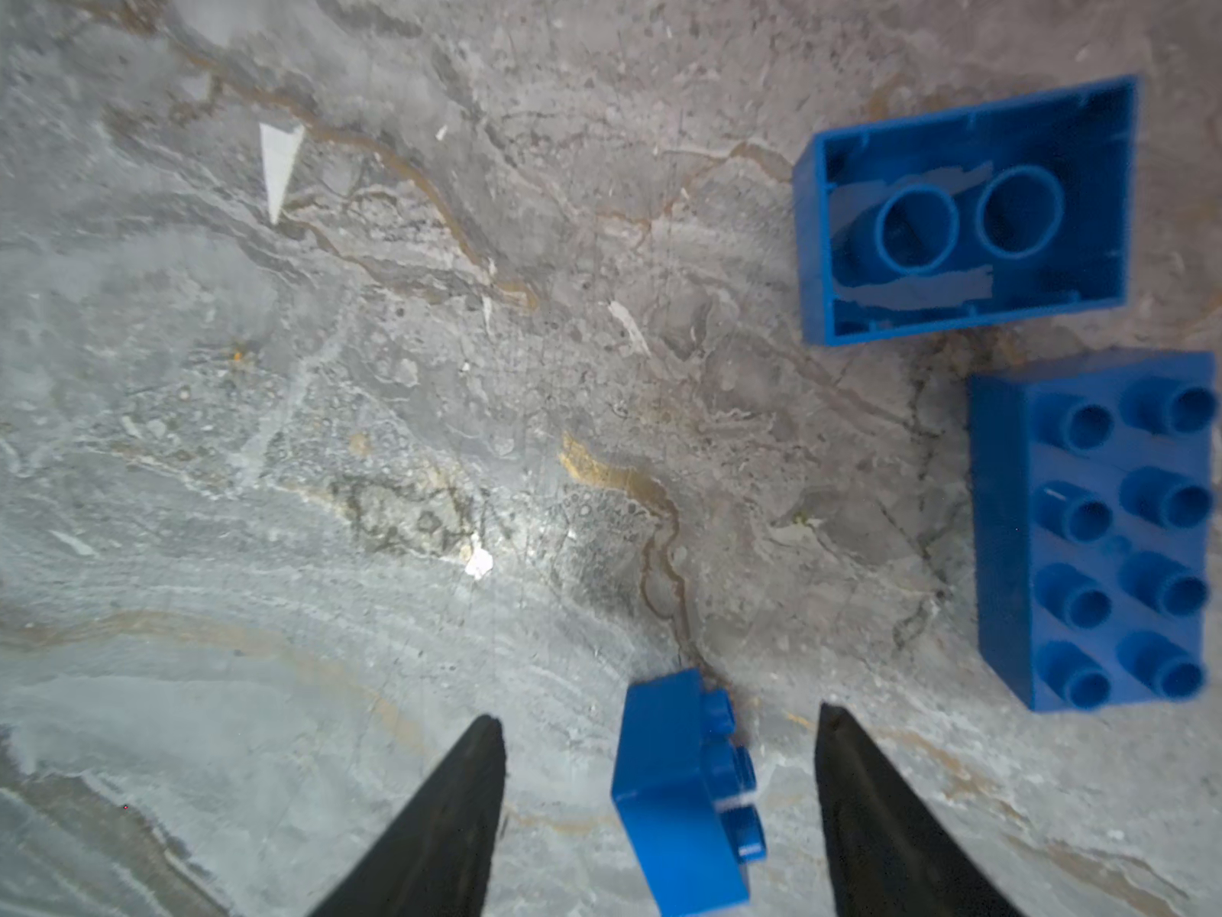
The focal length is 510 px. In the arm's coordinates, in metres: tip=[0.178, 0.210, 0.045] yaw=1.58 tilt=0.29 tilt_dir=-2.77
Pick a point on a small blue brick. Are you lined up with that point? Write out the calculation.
Small blue brick: at (675, 795)
Spot straight below the gripper: (659, 635)
Error right in the picture ≈ 0.006 m
Error up in the picture ≈ -0.015 m
Picture right, in the arm's axes = (cos(yaw), sin(yaw)) = (cos(1.58), sin(1.58)) = (-0.009, 1.000)
Picture up, in the arm's axes = (-sin(yaw), cos(yaw)) = (-1.000, -0.009)
Move = error right · picture right + error up · picture up = 0.006 · (-0.009, 1.000) + (-0.015) · (-1.000, -0.009) = (0.015, 0.006) m
Target = tip + move = (0.178, 0.210) + (0.015, 0.006) = (0.193, 0.216) m
Distance to move = √(0.015² + 0.006²) = 0.016 m
Lined up (within 0.02 m)? 0.016 < 0.02, so yes
